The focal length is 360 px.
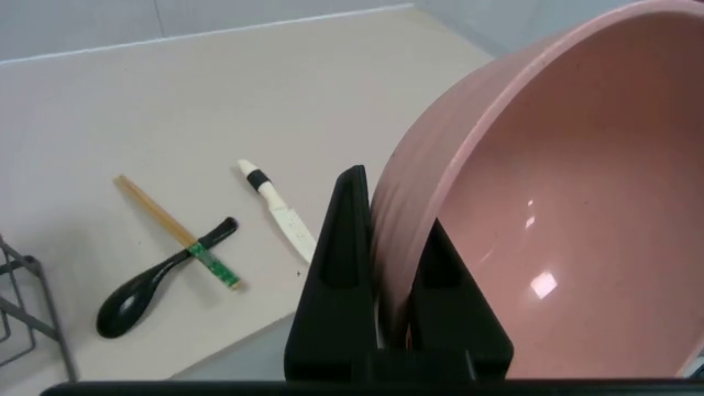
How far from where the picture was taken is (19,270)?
351 mm

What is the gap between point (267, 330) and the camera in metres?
0.357

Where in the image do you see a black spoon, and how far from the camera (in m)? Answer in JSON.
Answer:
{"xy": [130, 303], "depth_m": 0.328}

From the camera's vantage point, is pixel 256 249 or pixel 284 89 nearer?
pixel 256 249

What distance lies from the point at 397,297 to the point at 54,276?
417 mm

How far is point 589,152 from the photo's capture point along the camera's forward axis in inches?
5.71

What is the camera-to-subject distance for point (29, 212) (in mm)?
400

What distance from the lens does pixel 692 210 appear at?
0.135 m

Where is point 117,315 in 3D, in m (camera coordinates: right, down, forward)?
(-0.211, 0.099, 0.323)

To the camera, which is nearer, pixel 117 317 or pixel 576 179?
pixel 576 179

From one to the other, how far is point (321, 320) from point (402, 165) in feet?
0.147

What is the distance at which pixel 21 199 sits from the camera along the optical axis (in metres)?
0.409

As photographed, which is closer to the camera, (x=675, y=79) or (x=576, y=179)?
(x=675, y=79)

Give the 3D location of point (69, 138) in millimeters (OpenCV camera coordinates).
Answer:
(-379, -91, 482)

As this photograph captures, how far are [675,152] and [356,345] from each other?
0.142 meters

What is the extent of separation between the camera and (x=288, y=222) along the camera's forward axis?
1.393ft

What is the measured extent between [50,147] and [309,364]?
1.863 ft

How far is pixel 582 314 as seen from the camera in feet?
0.510
